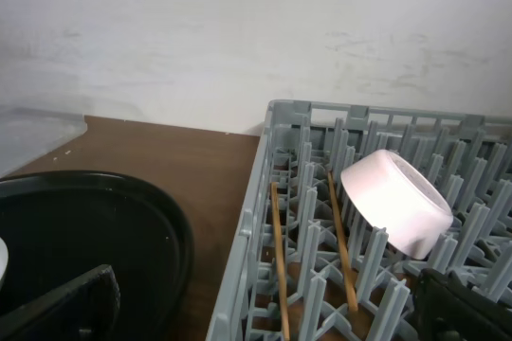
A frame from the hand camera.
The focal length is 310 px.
Input: Looking at this frame, should the TCP go left to align with the white-pink bowl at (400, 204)? (Y/N)
Output: N
Input: Report fingertip-to-stick at (280, 260) range. Answer in mm. Use a full sentence.
Output: From the end effector fingertips to the stick at (280, 260) it is 219 millimeters.
Input: Approach-axis distance from fingertips to the white-pink bowl, please. Answer in mm. Use a full sentence.
Output: Moving straight along its axis, the tool tip reaches the level of the white-pink bowl after 168 millimeters.
